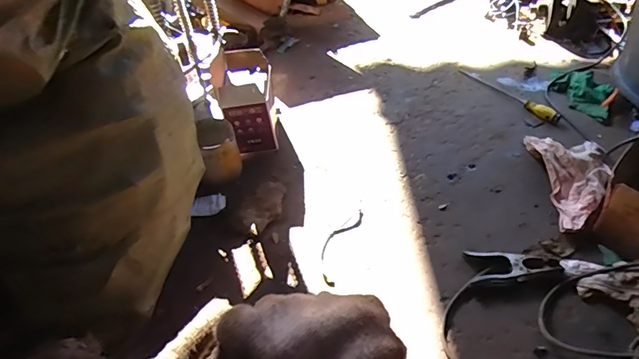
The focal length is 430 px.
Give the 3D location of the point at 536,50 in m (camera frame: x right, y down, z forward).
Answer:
(0.770, -0.456, 1.541)

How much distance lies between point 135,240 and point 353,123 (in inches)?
30.60

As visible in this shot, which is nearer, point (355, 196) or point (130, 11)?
point (130, 11)

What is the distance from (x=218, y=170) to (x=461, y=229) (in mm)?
687

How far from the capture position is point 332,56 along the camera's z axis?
168.4 centimetres

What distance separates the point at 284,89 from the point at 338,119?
0.947ft

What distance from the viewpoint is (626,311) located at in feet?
2.674

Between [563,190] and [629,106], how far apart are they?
423mm

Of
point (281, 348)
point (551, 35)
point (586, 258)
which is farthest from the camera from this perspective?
point (551, 35)

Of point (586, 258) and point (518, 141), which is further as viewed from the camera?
point (518, 141)

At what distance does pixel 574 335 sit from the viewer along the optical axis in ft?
2.687

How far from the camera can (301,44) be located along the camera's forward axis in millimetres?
1782

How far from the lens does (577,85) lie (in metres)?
1.316

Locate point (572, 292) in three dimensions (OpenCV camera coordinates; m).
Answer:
(0.518, 0.232, 0.868)

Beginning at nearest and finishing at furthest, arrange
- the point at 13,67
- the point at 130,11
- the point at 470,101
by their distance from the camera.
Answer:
the point at 13,67 → the point at 130,11 → the point at 470,101

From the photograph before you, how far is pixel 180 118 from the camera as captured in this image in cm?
86.1

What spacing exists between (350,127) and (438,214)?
43.6 cm

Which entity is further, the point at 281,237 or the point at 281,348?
the point at 281,237

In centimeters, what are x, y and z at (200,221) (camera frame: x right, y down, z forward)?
(-30.7, 10.8, 112.7)

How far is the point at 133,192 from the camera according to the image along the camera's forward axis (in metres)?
0.807

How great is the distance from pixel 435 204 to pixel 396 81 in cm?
57.9

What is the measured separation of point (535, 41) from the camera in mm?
1571

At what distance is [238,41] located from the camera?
1.658 metres
